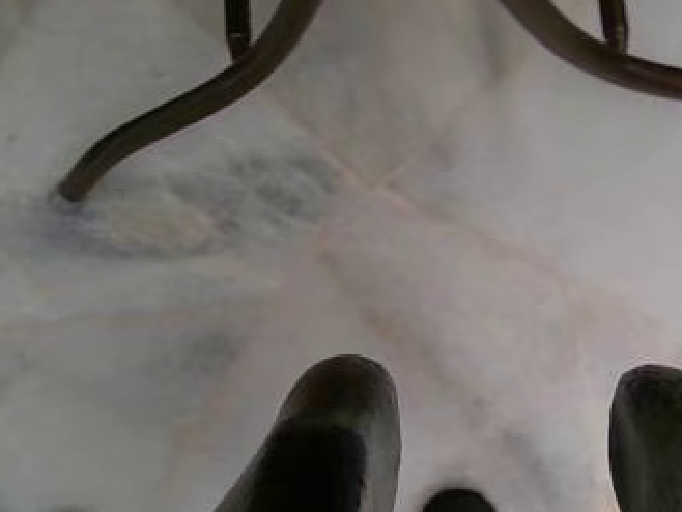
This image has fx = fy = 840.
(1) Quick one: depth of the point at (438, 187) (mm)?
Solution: approx. 690 mm
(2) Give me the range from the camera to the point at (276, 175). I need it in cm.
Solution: approx. 71.8 cm
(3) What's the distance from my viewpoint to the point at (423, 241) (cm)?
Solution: approx. 68.1 cm
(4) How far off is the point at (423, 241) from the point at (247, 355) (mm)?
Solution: approx. 170 mm
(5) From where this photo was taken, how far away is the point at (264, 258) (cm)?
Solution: approx. 70.2 cm
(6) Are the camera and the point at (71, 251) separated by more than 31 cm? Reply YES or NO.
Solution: YES
